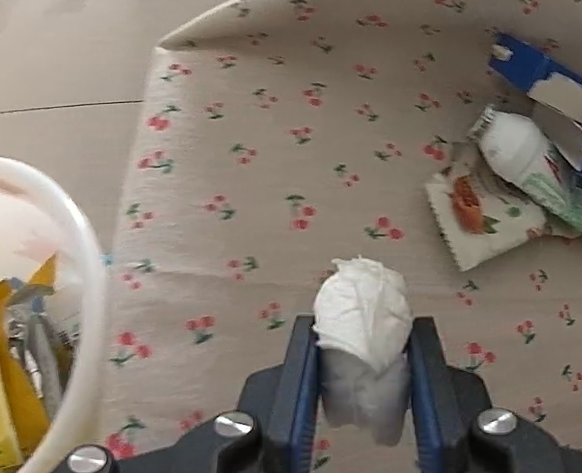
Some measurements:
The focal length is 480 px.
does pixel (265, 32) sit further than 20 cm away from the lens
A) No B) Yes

B)

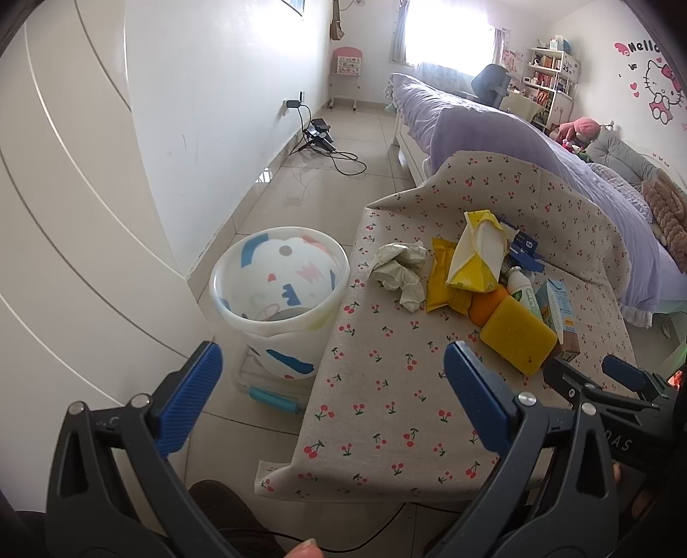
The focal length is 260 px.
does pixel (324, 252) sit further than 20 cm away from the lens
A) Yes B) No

A)

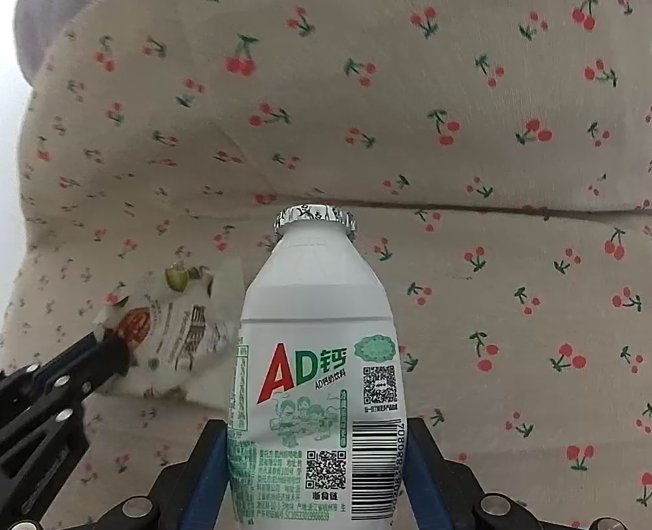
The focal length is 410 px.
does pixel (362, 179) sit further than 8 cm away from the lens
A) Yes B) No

A)

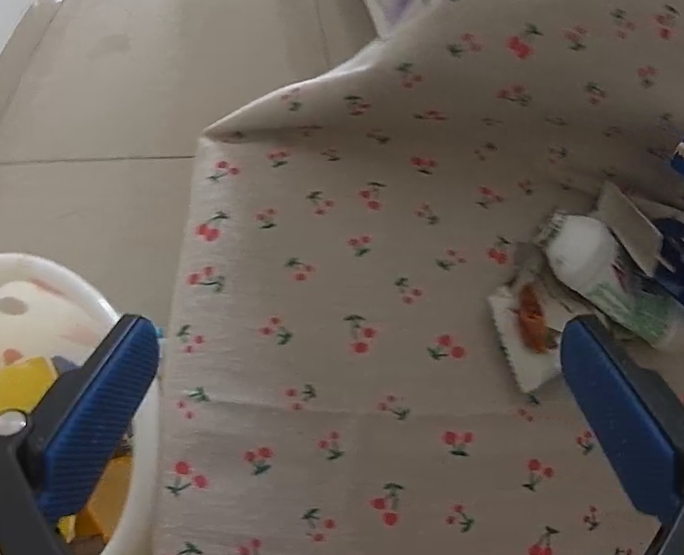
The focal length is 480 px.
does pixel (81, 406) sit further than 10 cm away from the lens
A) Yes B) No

B)

